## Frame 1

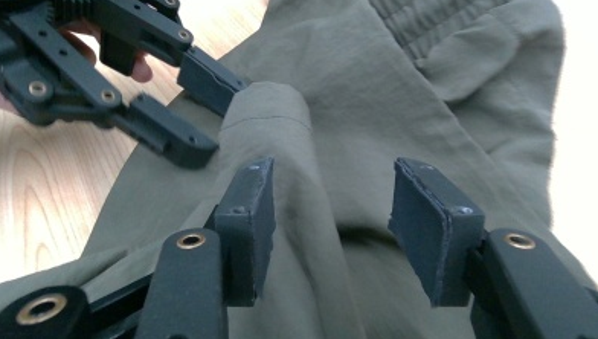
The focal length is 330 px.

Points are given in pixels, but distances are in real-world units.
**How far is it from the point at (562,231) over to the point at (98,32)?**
0.254 m

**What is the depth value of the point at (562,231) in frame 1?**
0.154 m

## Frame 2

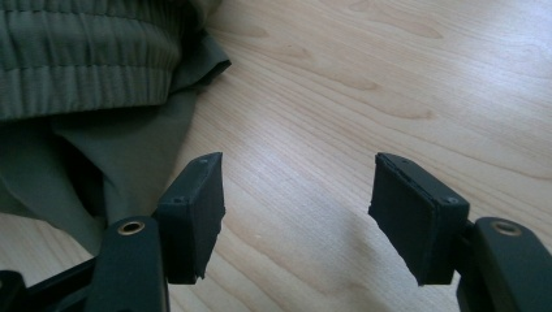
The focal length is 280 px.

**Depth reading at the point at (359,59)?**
0.176 m

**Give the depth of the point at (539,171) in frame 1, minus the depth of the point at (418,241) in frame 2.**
0.095 m

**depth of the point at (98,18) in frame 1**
0.163 m

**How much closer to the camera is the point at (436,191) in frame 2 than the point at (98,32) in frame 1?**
0.104 m

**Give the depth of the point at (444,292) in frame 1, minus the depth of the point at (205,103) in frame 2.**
-0.101 m

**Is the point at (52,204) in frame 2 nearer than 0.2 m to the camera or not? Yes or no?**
yes

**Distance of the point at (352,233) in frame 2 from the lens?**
0.131 m

